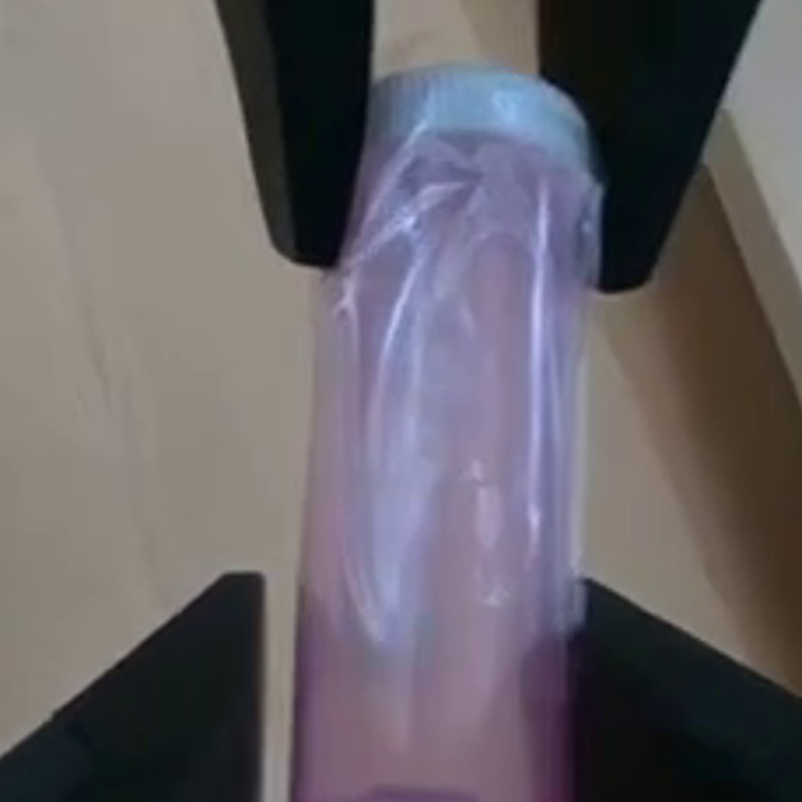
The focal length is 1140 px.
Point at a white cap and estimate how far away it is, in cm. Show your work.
Pixel: (446, 96)
Edges: (373, 96), (582, 124)
Size in pixels = √((582 - 373)² + (124 - 96)²) = 211 px
True size ≈ 1.8 cm
Distance = focal length · true size / size in pixels = 1140 · 1.8 / 211 = 9.7 cm
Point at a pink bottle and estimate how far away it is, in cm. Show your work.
Pixel: (446, 457)
Edges: (313, 449), (576, 467)
Size in pixels = √((576 - 313)² + (467 - 449)²) = 264 px
True size ≈ 2.1 cm
Distance = focal length · true size / size in pixels = 1140 · 2.1 / 264 = 9.1 cm
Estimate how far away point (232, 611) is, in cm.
10.0
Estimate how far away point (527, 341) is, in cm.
9.2
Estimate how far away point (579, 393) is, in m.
0.10
